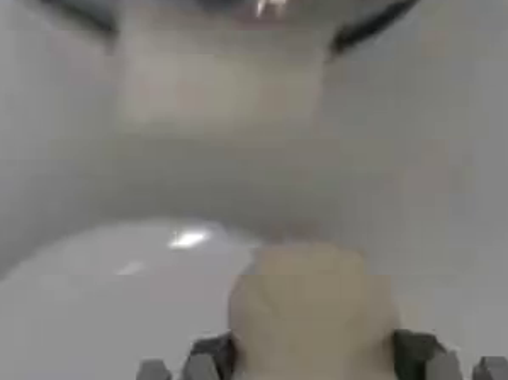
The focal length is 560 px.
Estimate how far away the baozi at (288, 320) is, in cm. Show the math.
Actual size ~ 6.1 cm
Endpoints: (228, 320), (398, 320)
Size in pixels = 398 - 228 = 170 px
Depth = focal length * actual size / size in pixels = 560 * 6.1 / 170 = 20.1 cm
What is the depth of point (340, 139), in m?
0.44
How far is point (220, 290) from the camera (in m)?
0.40
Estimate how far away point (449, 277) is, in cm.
45.8
